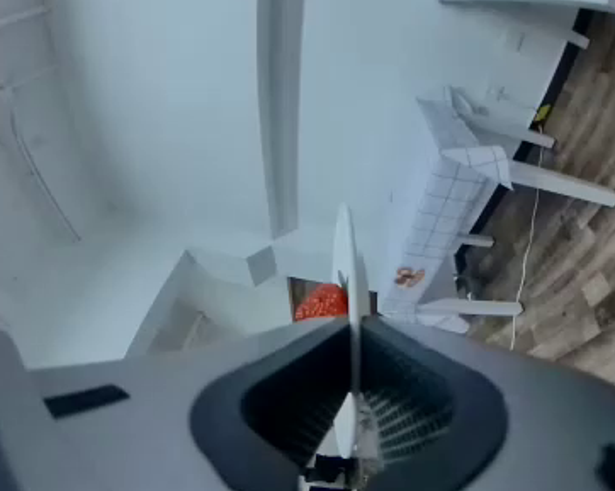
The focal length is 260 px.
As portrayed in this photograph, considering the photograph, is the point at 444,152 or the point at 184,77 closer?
the point at 444,152

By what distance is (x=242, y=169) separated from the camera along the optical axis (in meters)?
1.392

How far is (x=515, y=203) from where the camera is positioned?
111.8 centimetres

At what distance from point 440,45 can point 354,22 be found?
0.386 meters

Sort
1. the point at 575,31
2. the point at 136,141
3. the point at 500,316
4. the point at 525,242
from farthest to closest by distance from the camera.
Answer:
the point at 136,141
the point at 500,316
the point at 525,242
the point at 575,31

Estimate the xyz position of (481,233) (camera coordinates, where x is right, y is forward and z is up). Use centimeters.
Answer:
(113.8, 146.6, 3.7)

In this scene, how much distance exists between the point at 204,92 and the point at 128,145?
31.96 inches

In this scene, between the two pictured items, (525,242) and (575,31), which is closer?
(575,31)

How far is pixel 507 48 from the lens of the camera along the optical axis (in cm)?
66.5

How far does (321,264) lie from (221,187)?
32.89 inches

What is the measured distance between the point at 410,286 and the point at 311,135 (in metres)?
0.896

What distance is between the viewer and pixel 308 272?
1.955 metres

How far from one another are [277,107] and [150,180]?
110.9cm

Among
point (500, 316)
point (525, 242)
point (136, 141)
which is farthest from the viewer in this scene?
point (136, 141)

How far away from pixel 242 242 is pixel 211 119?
0.881 m

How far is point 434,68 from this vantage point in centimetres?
84.6

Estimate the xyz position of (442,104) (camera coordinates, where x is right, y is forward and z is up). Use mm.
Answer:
(547, 849, 568)

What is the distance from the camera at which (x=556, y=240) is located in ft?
2.673

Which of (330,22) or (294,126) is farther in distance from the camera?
(294,126)

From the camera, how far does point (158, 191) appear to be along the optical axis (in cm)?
175.3

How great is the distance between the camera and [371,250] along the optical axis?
1.814 meters

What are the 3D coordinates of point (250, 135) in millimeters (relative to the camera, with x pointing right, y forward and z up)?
(-298, 1205, 535)

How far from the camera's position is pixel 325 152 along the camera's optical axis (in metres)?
1.336
